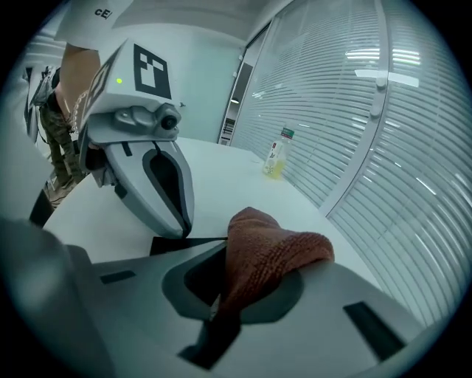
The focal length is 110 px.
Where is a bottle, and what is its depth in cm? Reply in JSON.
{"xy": [276, 160], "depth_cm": 37.8}
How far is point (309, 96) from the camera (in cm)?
35.3
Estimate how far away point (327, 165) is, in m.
0.315
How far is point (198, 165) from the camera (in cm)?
33.0
